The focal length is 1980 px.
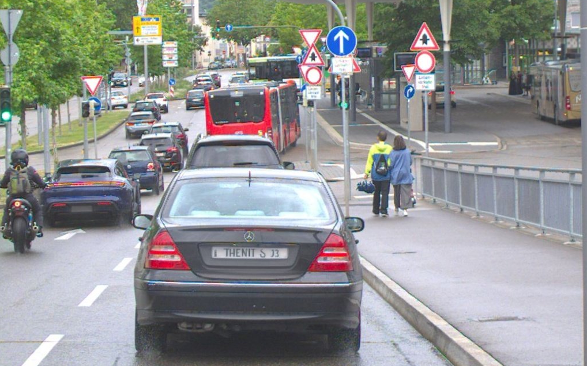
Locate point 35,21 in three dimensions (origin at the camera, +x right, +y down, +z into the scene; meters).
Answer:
(-6.16, -3.84, 47.15)

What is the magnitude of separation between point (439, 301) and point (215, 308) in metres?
4.69

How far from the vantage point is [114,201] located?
130ft

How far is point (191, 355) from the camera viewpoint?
569 inches

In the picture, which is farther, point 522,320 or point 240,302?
point 522,320

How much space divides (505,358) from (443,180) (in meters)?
32.3

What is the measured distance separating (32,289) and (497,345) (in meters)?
8.43

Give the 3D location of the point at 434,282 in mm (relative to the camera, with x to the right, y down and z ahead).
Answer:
(1443, 1018, 20247)

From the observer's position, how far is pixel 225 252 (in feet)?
44.9

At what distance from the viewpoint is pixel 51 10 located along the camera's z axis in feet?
182

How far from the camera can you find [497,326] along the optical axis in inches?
602

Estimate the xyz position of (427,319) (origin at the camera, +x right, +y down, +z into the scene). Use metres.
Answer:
(1.16, 1.18, 17.17)

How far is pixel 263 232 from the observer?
44.9 ft

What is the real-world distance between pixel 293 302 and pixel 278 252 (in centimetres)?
37

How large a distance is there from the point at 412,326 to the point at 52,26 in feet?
129

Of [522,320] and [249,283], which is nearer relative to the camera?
[249,283]

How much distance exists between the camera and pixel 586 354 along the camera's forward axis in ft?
43.4

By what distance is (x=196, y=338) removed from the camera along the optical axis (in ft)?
47.2

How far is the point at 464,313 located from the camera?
16.6 m

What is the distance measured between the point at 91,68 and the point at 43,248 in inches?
1357
